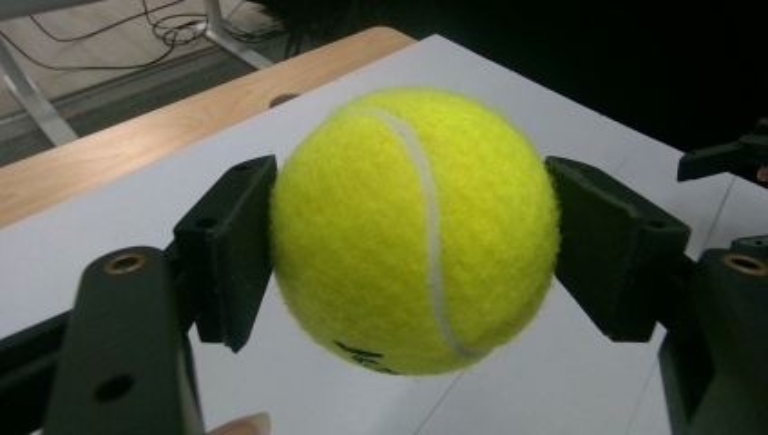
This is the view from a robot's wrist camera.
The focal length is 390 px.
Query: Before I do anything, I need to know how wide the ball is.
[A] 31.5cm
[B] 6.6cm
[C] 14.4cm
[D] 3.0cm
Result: [B]
